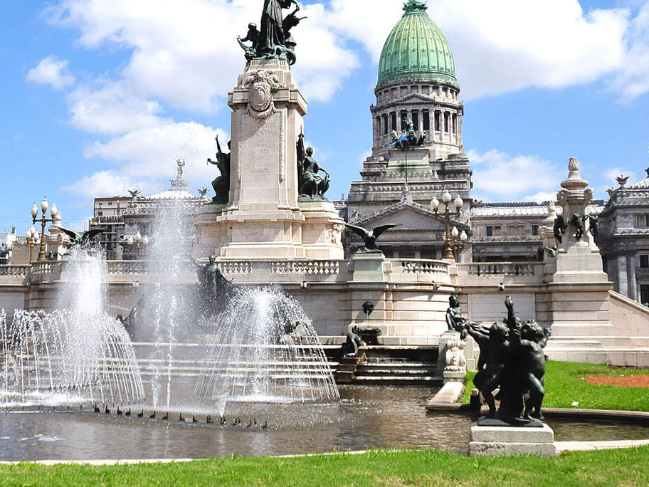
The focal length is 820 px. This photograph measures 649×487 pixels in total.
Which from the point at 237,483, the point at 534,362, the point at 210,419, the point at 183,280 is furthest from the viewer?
the point at 183,280

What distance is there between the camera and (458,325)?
2714 cm

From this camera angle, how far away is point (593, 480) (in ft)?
30.9

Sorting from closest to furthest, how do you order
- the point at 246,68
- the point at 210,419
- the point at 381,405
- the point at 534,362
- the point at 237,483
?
the point at 237,483
the point at 534,362
the point at 210,419
the point at 381,405
the point at 246,68

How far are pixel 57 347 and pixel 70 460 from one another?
20.3 metres

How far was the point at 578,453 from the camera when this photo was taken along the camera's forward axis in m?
11.5

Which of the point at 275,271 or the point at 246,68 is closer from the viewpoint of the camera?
the point at 275,271

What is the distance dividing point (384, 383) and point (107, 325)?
470 inches

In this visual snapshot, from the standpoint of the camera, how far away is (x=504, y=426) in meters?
11.5

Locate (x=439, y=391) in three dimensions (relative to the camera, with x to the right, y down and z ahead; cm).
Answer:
(287, 371, 2079)

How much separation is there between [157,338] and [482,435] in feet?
75.5

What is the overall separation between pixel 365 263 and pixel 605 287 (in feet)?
37.1

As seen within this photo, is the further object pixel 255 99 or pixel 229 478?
pixel 255 99

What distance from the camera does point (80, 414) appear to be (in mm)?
17563

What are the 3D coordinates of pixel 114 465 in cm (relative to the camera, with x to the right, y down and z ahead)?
(-260, 273, 1014)

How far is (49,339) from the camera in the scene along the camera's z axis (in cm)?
3547

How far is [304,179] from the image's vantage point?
135ft

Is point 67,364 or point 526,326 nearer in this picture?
point 526,326

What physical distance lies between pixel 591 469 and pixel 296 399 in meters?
12.5

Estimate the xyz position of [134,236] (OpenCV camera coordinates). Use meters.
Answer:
(-14.47, -0.52, 62.00)

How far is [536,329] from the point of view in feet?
38.1

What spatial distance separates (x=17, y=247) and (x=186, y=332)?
28865mm

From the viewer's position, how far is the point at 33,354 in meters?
31.9
